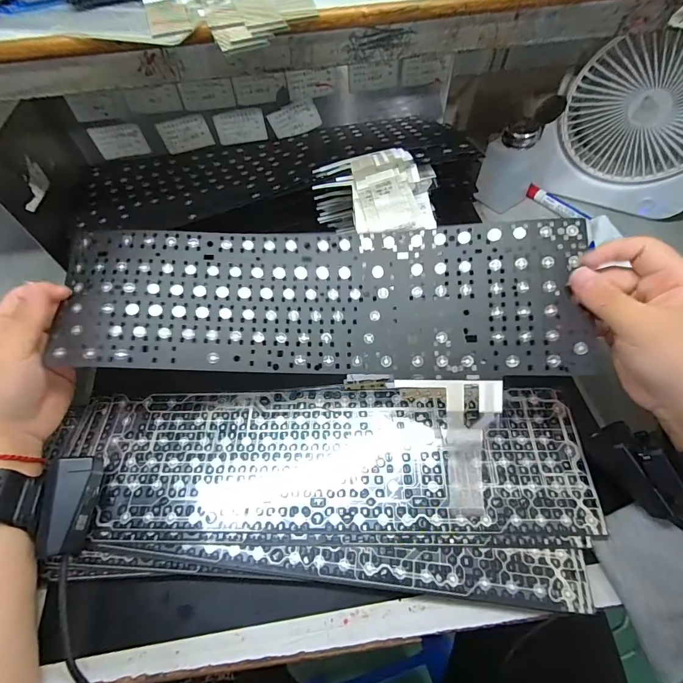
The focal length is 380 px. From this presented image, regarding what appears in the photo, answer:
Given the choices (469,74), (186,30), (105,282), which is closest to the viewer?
(186,30)

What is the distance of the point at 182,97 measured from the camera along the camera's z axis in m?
0.445

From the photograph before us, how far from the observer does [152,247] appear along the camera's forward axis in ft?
1.082

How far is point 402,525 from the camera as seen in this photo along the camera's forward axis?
0.296 meters

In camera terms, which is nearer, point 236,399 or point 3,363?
point 3,363

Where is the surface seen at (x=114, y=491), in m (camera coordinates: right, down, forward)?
(-0.193, 0.128, 0.322)

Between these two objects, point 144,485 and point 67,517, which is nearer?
point 67,517

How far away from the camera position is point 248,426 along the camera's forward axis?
34.6cm

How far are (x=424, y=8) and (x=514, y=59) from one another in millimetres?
401

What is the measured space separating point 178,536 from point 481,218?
0.501 meters

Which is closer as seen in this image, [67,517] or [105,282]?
[67,517]

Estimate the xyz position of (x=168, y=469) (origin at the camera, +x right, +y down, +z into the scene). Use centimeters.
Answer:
(-15.0, 11.1, 32.8)

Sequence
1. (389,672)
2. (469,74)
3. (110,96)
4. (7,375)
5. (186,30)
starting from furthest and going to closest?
(389,672), (469,74), (110,96), (7,375), (186,30)

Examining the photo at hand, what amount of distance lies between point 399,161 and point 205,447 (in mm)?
329

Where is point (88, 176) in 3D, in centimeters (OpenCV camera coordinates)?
(-31.4, -20.5, 47.1)

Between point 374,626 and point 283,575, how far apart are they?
0.075m

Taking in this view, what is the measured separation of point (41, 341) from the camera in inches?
11.95

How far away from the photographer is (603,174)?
48.1cm

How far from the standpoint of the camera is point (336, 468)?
32.2 cm

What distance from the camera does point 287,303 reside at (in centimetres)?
32.4

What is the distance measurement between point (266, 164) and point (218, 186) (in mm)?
64

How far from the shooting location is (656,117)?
41.6cm

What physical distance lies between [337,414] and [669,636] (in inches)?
11.36
